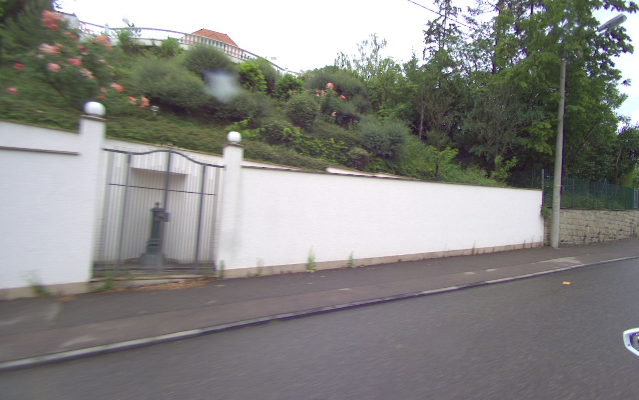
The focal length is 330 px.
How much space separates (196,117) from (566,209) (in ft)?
53.0

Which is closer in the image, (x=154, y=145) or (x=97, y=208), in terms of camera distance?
(x=154, y=145)

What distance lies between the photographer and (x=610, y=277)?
300 inches

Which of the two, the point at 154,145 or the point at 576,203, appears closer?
the point at 154,145

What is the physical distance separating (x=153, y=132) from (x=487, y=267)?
888 centimetres

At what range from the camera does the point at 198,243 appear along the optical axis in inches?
315

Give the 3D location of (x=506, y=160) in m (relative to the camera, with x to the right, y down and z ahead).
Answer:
(7.77, -1.68, 13.79)

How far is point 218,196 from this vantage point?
6959 millimetres

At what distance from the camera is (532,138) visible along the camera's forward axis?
13.5 meters

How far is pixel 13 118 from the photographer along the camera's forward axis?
21.0 ft

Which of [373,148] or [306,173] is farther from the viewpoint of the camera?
[373,148]

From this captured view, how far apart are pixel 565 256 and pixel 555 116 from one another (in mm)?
6564

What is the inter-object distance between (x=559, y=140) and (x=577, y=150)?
386cm

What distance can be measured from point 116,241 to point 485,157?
15164mm

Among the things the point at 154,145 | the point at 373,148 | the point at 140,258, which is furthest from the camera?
the point at 373,148

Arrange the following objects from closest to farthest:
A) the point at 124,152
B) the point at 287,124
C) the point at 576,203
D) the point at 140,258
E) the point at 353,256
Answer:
the point at 140,258 < the point at 124,152 < the point at 353,256 < the point at 287,124 < the point at 576,203

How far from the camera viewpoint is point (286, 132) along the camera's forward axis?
11311 millimetres

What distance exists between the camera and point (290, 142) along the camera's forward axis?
454 inches

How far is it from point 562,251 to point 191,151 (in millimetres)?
12323

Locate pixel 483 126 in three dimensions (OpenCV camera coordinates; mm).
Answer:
(7322, -3292, 14821)

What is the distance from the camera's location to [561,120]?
1353 centimetres

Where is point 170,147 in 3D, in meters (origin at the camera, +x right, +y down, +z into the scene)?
(-2.97, -1.03, 6.43)

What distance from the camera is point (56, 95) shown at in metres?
8.11
